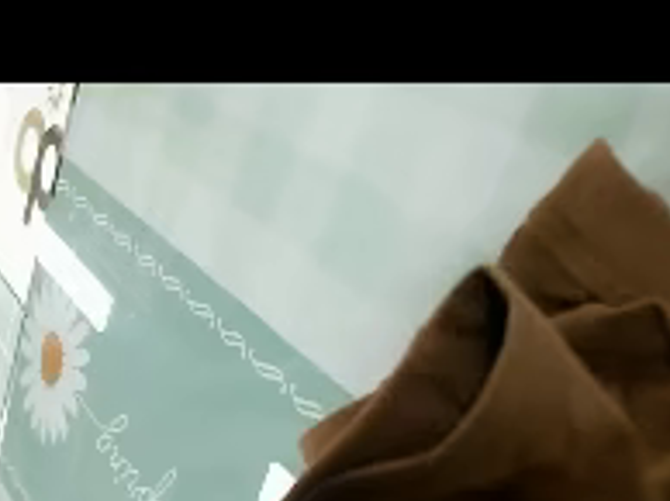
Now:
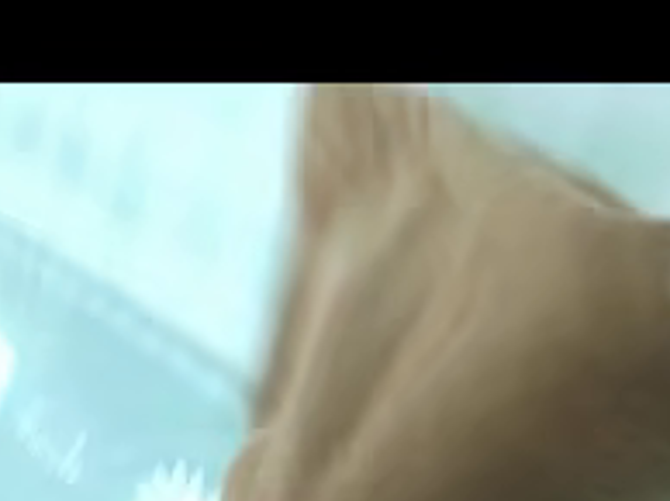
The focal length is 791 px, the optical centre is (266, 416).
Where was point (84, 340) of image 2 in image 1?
[179, 354]
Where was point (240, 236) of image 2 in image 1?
[416, 258]
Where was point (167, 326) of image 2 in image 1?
[290, 363]
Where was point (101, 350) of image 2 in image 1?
[199, 373]
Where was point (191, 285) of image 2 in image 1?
[332, 314]
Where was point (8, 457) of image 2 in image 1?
[79, 472]
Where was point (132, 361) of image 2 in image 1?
[238, 398]
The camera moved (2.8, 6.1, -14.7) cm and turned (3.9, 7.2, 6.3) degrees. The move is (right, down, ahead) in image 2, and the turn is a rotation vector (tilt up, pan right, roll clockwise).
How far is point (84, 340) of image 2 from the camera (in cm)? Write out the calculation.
Same point in image 1: (179, 354)
Lens distortion: small
Without the rotation = (179, 354) rotated by (-3.9, -7.2, -6.3) degrees = (73, 423)
Shift in y = 423 - 340 = 83 px
Pixels from centre = 423 - 416 = 7 px
Depth = (focal length * move down - pixels from centre * move ahead) / shift = (791 * 6.1 - 7 * (-14.7)) / 83 = (4825.1 - (-102.9)) / 83 = 4928 / 83 = 59.4 cm
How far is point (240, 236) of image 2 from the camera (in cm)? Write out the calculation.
Same point in image 1: (416, 258)
Lens distortion: small
Without the rotation = (416, 258) rotated by (-3.9, -7.2, -6.3) degrees = (299, 305)
Shift in y = 305 - 236 = 69 px
Pixels from centre = 305 - 416 = -111 px
Depth = (focal length * move down - pixels from centre * move ahead) / shift = (791 * 6.1 - (-111) * (-14.7)) / 69 = (4825.1 - 1631.7) / 69 = 3193.4 / 69 = 46.3 cm
